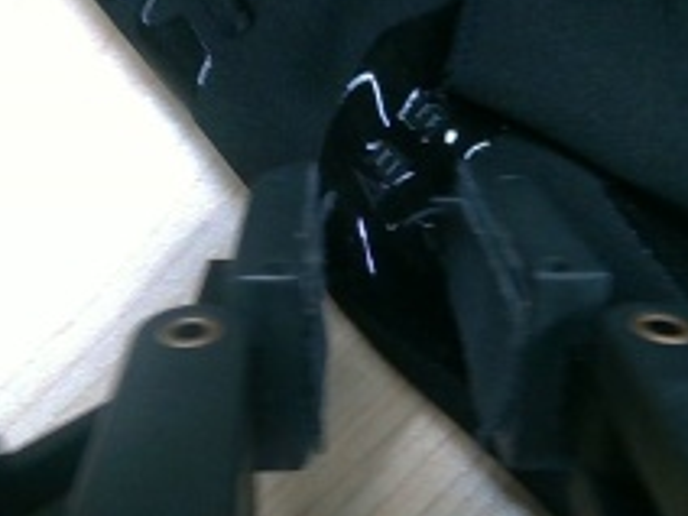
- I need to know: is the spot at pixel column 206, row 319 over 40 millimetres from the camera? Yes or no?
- yes
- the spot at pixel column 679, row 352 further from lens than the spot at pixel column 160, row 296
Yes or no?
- no
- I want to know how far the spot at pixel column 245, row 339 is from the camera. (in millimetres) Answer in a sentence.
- It's 73 millimetres away.
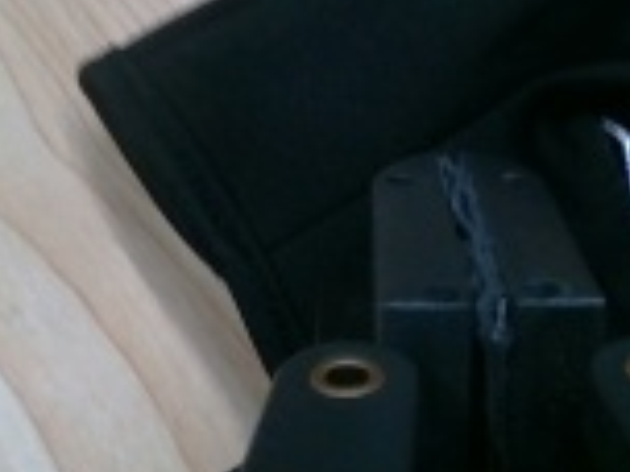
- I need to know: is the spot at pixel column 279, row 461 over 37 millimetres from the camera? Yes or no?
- yes
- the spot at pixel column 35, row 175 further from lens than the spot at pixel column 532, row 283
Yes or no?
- yes
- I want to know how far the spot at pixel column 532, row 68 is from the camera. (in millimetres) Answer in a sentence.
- It's 121 millimetres away.
